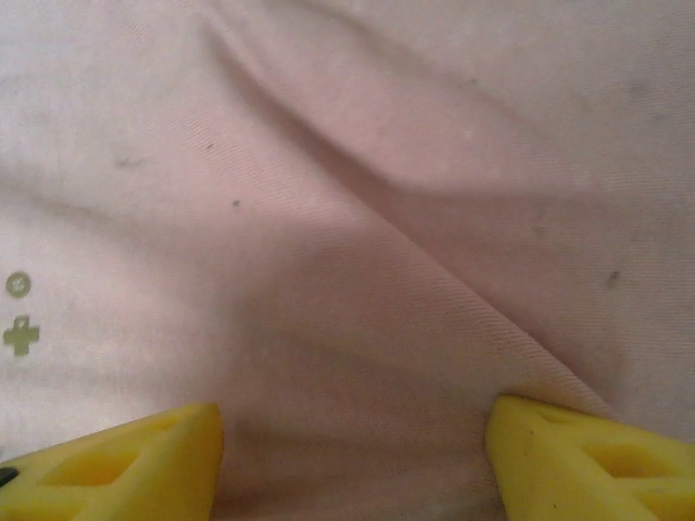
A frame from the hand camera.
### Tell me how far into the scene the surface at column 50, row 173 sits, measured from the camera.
Close to 12.2 cm.

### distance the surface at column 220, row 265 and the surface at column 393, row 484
Straight line: 6.6 cm.

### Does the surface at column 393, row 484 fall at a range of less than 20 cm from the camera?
yes

